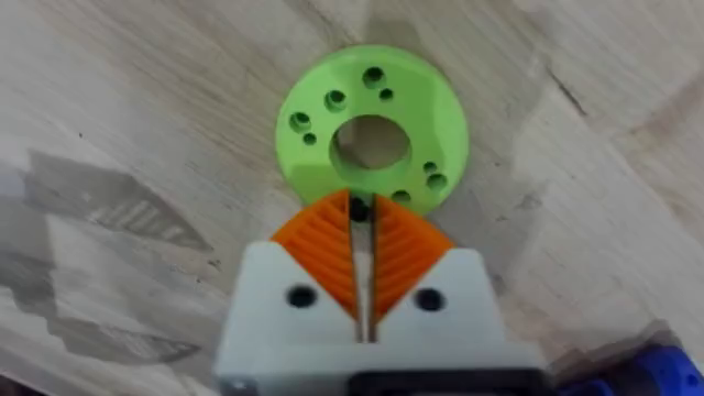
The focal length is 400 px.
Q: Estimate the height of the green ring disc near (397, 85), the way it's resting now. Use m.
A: 0.027m
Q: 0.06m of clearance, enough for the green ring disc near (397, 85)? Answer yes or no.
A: No
